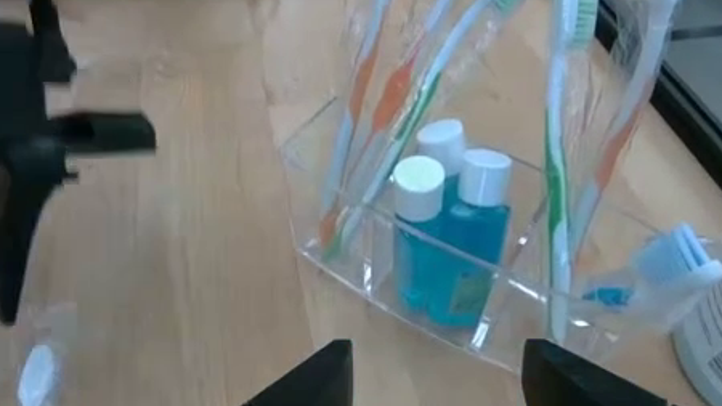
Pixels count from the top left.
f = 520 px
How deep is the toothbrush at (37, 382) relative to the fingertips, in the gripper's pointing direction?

11.7 centimeters.

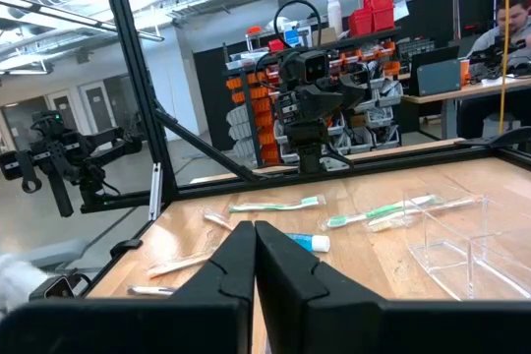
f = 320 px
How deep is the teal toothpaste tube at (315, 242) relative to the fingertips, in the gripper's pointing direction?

30.7 centimeters.

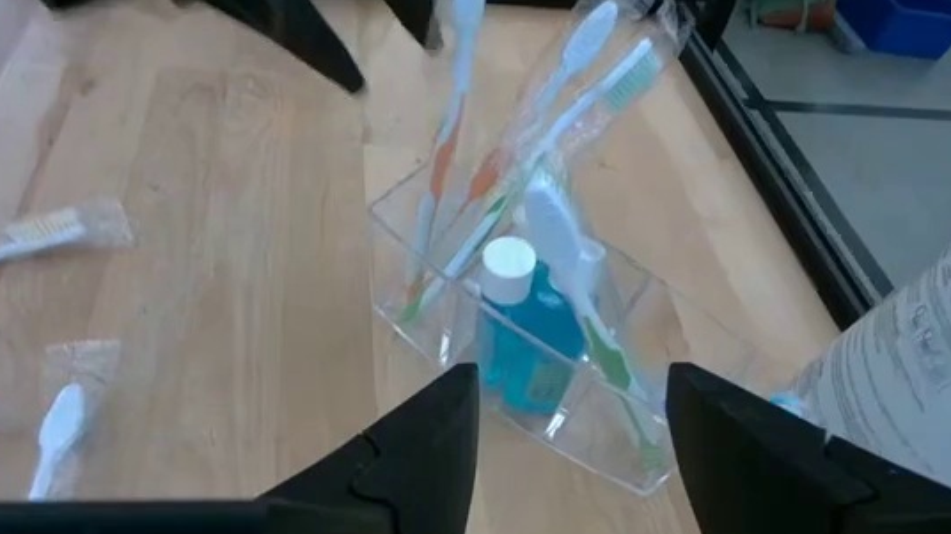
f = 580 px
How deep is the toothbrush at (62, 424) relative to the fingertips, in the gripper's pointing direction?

11.4 centimeters.

